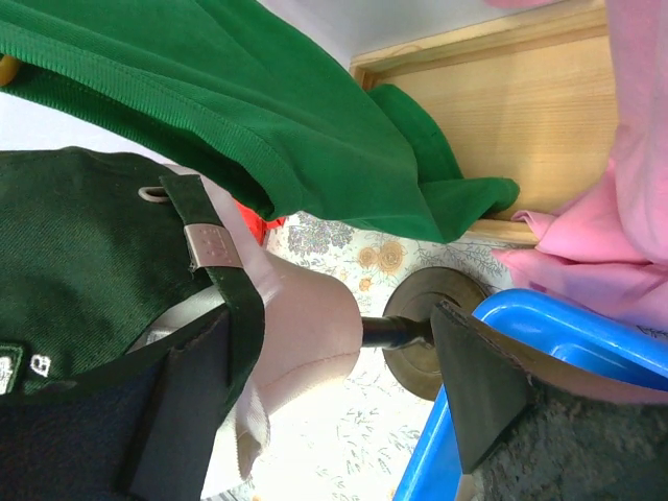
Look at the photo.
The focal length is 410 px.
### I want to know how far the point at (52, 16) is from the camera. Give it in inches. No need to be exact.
8

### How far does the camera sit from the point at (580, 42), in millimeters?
423

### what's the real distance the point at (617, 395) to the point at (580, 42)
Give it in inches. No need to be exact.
19

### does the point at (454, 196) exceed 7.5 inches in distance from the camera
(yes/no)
Yes.

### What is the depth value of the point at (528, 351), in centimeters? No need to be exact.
10

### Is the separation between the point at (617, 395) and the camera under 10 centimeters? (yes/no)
Yes.

